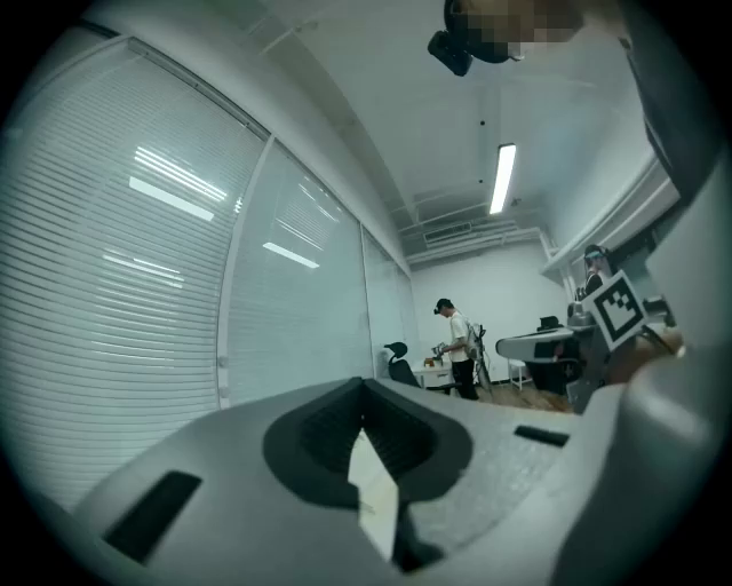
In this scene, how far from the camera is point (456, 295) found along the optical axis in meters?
3.326

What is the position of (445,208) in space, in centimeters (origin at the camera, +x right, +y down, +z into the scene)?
(148.5, -159.9, 290.0)

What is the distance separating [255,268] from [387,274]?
1686 millimetres

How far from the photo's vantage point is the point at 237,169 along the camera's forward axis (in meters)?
0.556

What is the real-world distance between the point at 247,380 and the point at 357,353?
77.1 centimetres

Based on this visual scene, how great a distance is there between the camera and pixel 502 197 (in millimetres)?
1824

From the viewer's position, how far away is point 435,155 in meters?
1.817

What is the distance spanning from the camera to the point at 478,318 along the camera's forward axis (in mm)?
3079

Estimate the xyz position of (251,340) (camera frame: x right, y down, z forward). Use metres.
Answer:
(-0.418, 0.170, 0.545)

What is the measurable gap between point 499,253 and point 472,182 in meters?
1.796

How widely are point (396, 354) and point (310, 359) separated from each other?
92.9 cm

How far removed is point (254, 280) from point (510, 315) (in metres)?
4.076

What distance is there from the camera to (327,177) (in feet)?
4.041

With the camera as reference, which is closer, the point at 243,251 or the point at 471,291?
the point at 243,251

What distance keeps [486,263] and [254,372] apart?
4.171 metres

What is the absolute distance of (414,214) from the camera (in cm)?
285.0

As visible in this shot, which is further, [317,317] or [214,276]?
[317,317]

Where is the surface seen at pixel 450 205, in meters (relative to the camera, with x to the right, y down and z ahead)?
(1.537, -1.628, 2.803)

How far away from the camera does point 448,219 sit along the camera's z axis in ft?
10.371

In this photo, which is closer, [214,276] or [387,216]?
[214,276]

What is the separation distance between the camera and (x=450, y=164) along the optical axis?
1952 mm

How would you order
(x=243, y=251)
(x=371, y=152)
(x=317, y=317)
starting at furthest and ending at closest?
(x=371, y=152), (x=317, y=317), (x=243, y=251)

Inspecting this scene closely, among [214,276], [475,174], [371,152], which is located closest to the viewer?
[214,276]
